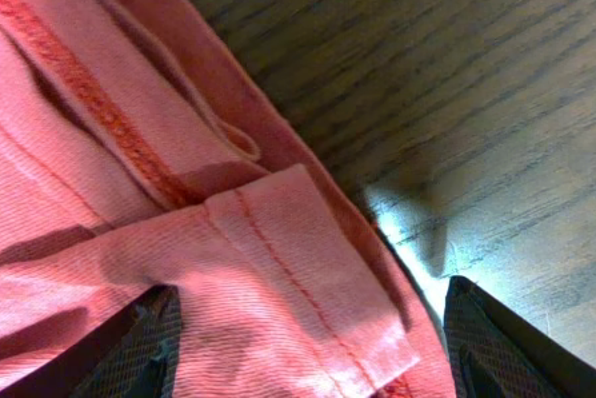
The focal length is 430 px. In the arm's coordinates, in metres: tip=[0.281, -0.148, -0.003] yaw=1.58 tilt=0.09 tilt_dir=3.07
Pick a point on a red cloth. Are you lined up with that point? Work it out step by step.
Red cloth: pixel (104, 171)
Spot straight below the gripper: (308, 314)
Offset right in the picture ≈ -0.042 m
Offset up in the picture ≈ 0.032 m
Picture right, in the arm's axes = (cos(yaw), sin(yaw)) = (cos(1.58), sin(1.58)) = (-0.009, 1.000)
Picture up, in the arm's axes = (-sin(yaw), cos(yaw)) = (-1.000, -0.009)
Move = offset right × picture right + offset up × picture up = -0.042 × (-0.009, 1.000) + 0.032 × (-1.000, -0.009) = (-0.032, -0.042) m
New position = tip + move = (0.281, -0.148) + (-0.032, -0.042) = (0.249, -0.190) m
Distance to move = √((-0.032)² + (-0.042)²) = 0.053 m
Lined up (within 0.02 m)? 0.053 ≥ 0.02, so no
